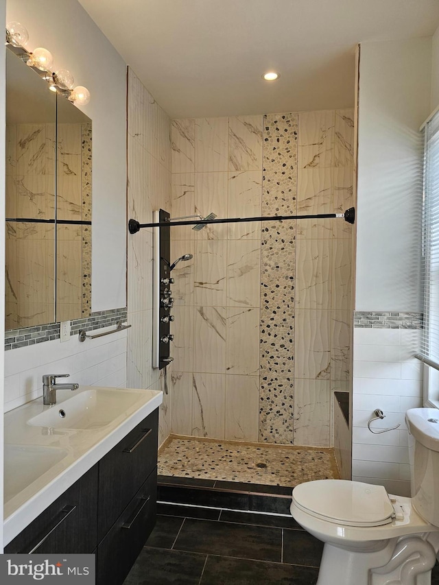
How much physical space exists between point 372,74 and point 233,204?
56.9 inches

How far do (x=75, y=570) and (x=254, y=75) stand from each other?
8.95ft

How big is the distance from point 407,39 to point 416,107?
0.36 m

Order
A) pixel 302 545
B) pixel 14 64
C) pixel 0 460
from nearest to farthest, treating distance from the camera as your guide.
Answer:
pixel 0 460, pixel 14 64, pixel 302 545

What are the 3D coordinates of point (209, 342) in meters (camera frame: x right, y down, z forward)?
(-0.08, 0.41, 3.64)

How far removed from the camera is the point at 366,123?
2.41m

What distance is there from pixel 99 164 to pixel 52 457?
4.97ft

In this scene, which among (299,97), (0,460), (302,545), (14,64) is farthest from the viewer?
(299,97)

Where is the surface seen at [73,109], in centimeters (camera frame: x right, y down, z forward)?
(-66, -83, 201)

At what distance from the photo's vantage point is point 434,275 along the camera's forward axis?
7.31 feet

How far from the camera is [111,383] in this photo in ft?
8.11

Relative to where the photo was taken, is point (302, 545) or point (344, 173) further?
point (344, 173)

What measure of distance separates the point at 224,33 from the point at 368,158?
39.5 inches

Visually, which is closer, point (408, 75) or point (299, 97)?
point (408, 75)

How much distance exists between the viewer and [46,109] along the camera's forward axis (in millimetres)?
1821

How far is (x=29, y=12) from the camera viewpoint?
68.8 inches

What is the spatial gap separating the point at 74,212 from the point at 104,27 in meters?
1.03

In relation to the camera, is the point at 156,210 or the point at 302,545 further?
the point at 156,210

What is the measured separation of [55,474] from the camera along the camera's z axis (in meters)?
1.19

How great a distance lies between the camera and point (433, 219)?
2232 millimetres

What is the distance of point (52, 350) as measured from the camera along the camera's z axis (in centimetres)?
190

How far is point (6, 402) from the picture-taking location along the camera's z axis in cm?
162

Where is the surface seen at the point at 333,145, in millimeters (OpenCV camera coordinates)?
(875, -1137, 3406)
